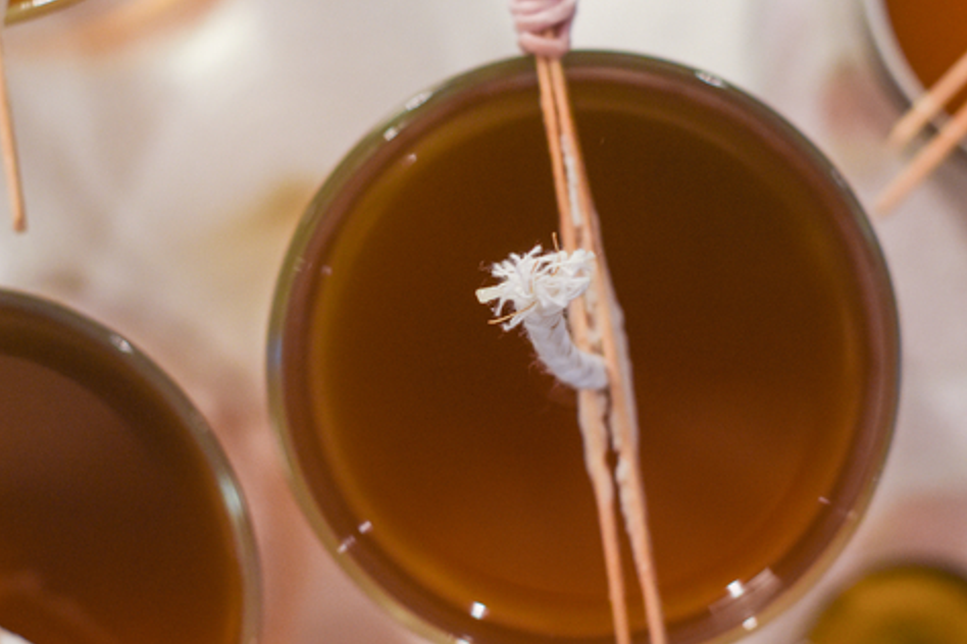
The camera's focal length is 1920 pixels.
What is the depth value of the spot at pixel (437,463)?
About 10.1 in from the camera.
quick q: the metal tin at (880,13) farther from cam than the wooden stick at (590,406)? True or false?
true
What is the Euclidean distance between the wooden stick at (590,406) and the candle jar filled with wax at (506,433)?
Estimated: 0.7 in.
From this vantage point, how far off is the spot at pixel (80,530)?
10.1 in from the camera.
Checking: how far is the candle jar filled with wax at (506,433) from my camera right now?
10.1 in from the camera.
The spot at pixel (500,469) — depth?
About 10.1 in from the camera.
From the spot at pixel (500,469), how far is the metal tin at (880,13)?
3.5 in
